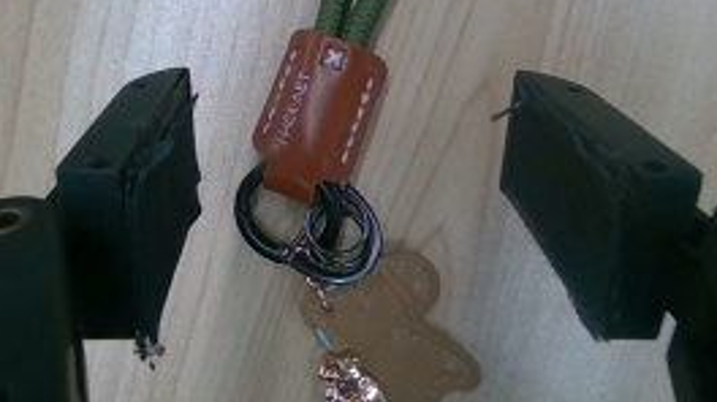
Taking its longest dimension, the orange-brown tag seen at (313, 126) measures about 39 mm.
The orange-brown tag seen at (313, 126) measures 25 mm across.
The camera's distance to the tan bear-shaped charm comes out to 152 mm.
